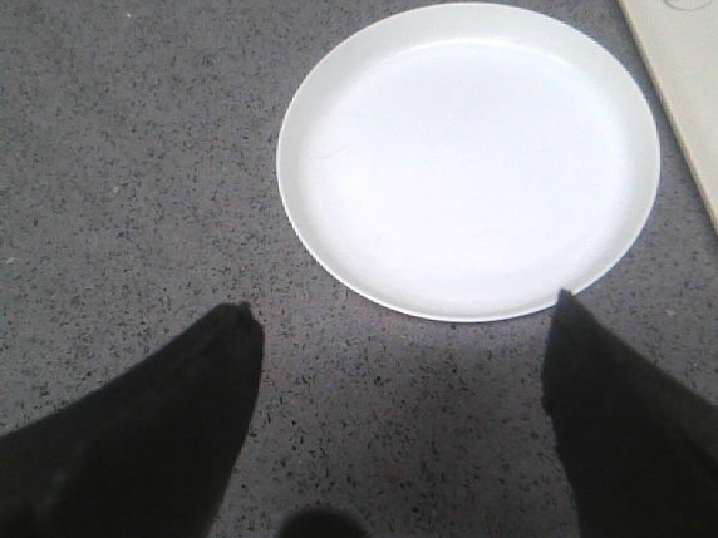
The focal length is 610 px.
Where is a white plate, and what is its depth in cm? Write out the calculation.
Position in the image: (467, 156)
Endpoints: (278, 161), (658, 161)
Size in the image = 658 − 278 = 380 px
True size ≈ 18.2 cm
Depth = focal length × true size / size in the image = 610 × 18.2 / 380 = 29.2 cm
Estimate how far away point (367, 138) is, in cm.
33.0
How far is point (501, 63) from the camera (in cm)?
34.5
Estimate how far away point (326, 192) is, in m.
0.314
